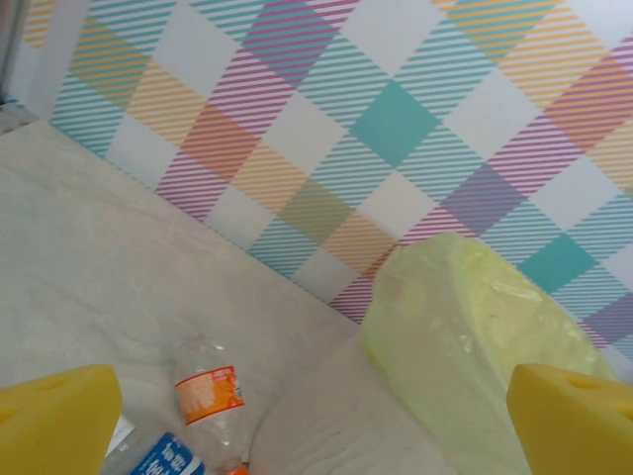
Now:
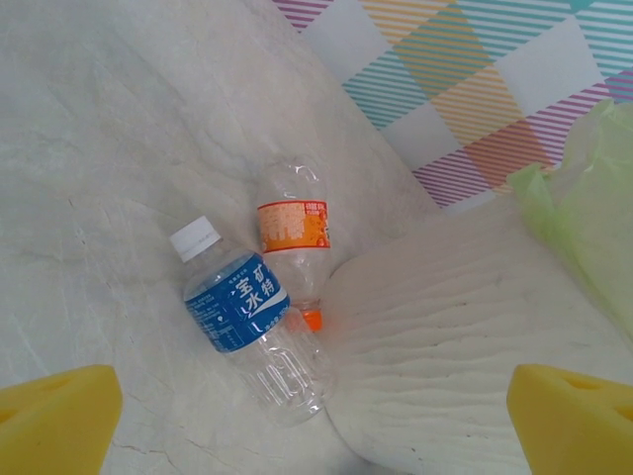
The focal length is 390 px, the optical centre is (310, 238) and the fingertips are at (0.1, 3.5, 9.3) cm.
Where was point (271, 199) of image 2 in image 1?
[183, 376]
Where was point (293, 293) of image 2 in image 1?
[212, 458]
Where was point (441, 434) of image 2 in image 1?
out of view
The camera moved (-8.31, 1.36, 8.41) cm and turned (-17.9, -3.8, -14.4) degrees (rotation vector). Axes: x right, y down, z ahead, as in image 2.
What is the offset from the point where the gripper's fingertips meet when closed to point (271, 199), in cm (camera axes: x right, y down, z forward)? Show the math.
Match in image 1: (183, 376)
Lens distortion: small
Corrected for the turn = (183, 376) rotated by (17.9, 3.8, 14.4) degrees = (203, 219)
Shift in x = 203 - 271 = -68 px
Pixels from centre = 203 - 310 = -107 px
Depth = (focal length · move right - pixels from centre · move ahead) / shift = (390 · (-8.31) - (-107) · 8.41) / (-68) = (-3240.9 - (-899.87)) / (-68) = -2341.03 / (-68) = 34.4 cm
Right of the camera = (x - centre x) · depth / focal length = (271 - 310) · 34.4 / 390 = -3.4 cm
Down from the camera = (y - centre y) · depth / focal length = (199 - 238) · 34.4 / 390 = -3.4 cm
Offset = (right, down, depth) - fingertips = (-3.4, -3.4, 34.4) - (0.1, 3.5, 9.3) = (-3.5, -6.9, 25.1) cm
Between the fingers? no
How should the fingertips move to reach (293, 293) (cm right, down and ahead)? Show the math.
Match in image 1: (212, 458)
Lens distortion: small
Corrected for the turn = (212, 458) rotated by (17.9, 3.8, 14.4) degrees = (216, 293)
Shift in x = 216 - 293 = -77 px
Pixels from centre = 216 - 310 = -94 px
Depth = (focal length · move right - pixels from centre · move ahead) / shift = (390 · (-8.31) - (-94) · 8.41) / (-77) = (-3240.9 - (-790.54)) / (-77) = -2450.36 / (-77) = 31.8 cm
Right of the camera = (x - centre x) · depth / focal length = (293 - 310) · 31.8 / 390 = -1.4 cm
Down from the camera = (y - centre y) · depth / focal length = (293 - 238) · 31.8 / 390 = 4.5 cm
Offset = (right, down, depth) - fingertips = (-1.4, 4.5, 31.8) - (0.1, 3.5, 9.3) = (-1.5, 1.0, 22.5) cm
Between the fingers? no
